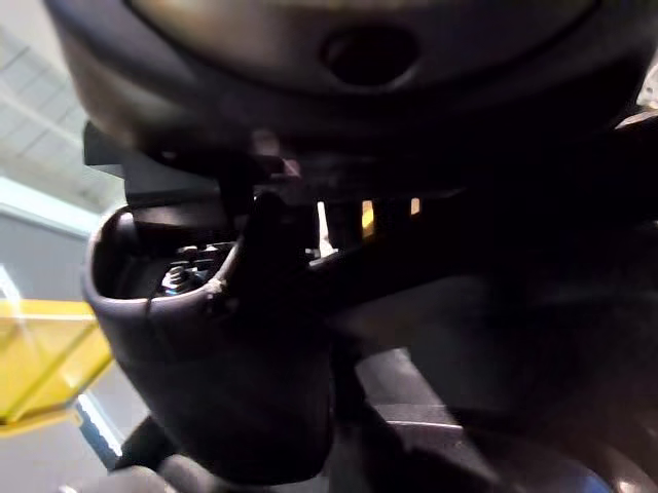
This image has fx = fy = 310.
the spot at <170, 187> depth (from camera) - 61 mm
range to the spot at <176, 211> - 63 mm
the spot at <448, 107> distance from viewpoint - 49 mm
